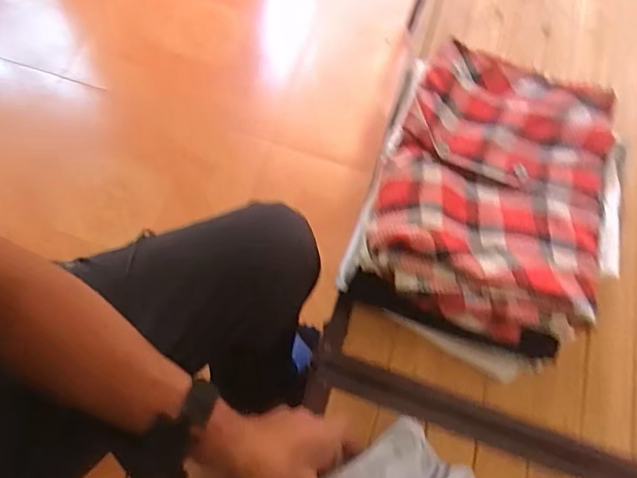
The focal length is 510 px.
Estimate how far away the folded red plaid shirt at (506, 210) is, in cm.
51.8
